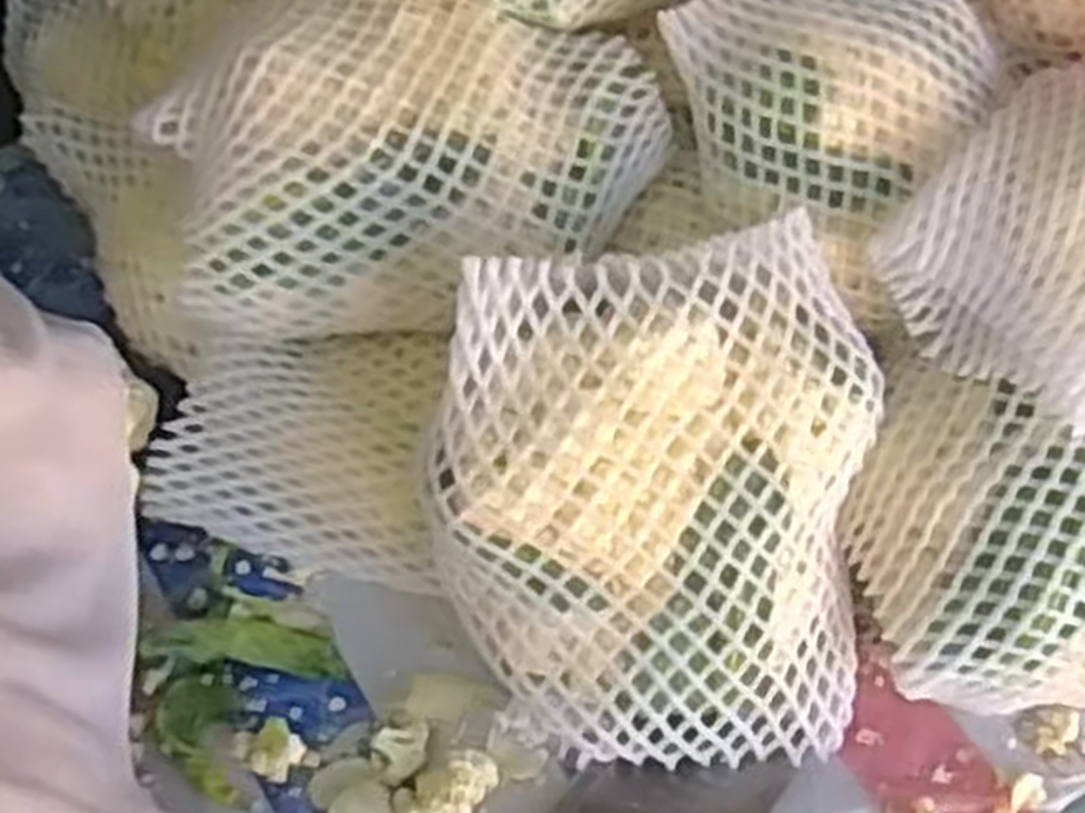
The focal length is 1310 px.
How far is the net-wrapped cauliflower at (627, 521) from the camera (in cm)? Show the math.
Edges: (733, 232), (733, 769)
Actual size ≈ 26.1 cm
Apparent size = 769 - 232 = 537 px
Depth = focal length * actual size / apparent size = 1310 * 26.1 / 537 = 63.7 cm
